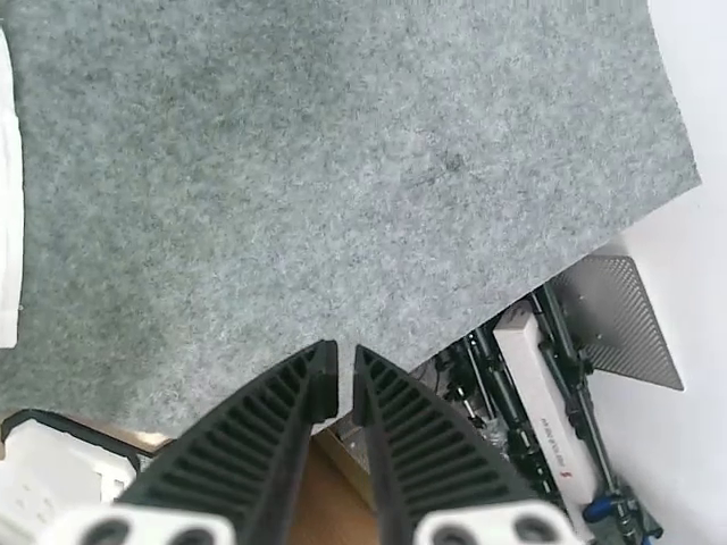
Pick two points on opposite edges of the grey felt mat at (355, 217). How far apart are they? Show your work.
Real size: about 39.2 cm
Endpoints: (26, 217), (640, 217)
Apparent size = 640 - 26 = 614 px
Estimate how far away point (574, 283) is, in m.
1.009
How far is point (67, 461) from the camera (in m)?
0.226
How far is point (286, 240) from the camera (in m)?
0.281
